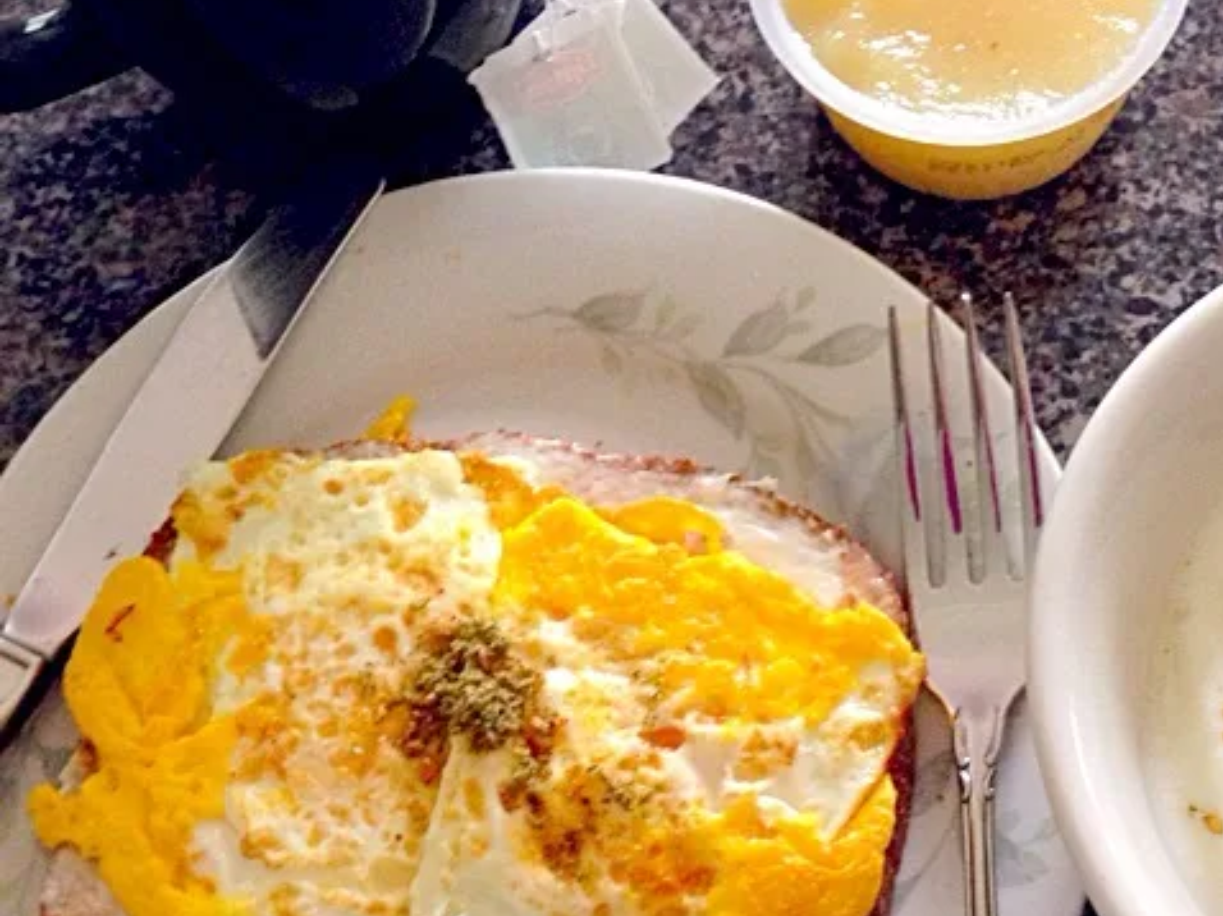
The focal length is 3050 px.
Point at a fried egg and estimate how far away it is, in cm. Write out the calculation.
Pixel: (477, 748)
Endpoints: (39, 794), (899, 733)
Span in the image = √((899 - 39)² + (794 - 733)²) = 862 px
Physical span ≈ 12.7 cm
Distance from the camera = focal length × physical span / span in the image = 3050 × 12.7 / 862 = 44.9 cm
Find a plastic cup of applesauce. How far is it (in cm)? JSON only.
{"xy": [1029, 118], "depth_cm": 47.7}
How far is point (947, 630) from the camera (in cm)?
45.5
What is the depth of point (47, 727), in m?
0.46
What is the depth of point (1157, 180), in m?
0.50
